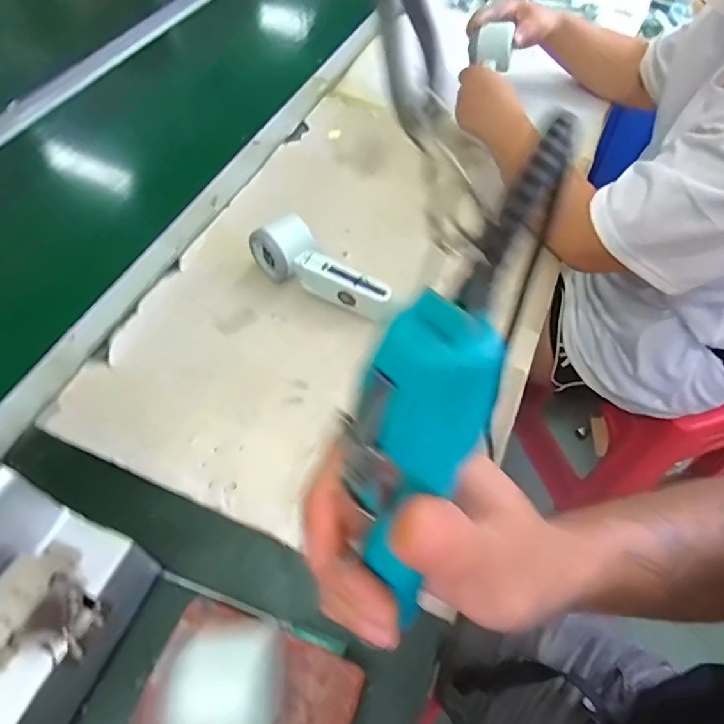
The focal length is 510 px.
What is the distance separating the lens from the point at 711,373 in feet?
2.260

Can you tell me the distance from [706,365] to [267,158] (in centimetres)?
65.5

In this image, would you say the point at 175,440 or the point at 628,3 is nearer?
the point at 175,440

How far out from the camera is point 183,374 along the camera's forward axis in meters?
0.501

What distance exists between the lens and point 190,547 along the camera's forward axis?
1.345 feet

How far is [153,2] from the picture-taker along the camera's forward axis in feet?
4.328

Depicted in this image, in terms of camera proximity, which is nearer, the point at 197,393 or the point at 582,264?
the point at 197,393

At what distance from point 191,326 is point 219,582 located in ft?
0.836

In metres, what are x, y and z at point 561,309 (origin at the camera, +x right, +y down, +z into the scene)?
(0.314, -0.082, 0.802)

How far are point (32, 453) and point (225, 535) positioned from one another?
0.632ft

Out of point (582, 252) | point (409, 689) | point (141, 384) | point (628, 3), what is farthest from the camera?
point (628, 3)

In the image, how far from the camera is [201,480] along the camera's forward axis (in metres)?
0.444

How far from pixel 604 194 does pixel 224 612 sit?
540 millimetres

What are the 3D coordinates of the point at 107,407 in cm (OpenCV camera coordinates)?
(-23.9, 4.2, 47.8)

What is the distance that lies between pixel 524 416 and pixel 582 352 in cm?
41.2

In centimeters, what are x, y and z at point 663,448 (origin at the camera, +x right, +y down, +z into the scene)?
(57.4, 16.5, 96.9)

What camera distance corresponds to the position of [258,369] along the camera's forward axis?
0.509 metres

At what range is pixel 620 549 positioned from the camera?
269 mm

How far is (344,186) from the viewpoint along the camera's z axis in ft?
2.353

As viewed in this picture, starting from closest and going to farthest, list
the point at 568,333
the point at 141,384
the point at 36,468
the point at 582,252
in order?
the point at 36,468 → the point at 141,384 → the point at 582,252 → the point at 568,333

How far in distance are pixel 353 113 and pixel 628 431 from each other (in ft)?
2.545

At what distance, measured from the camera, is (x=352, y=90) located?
2.655 ft

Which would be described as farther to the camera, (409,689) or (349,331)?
(349,331)
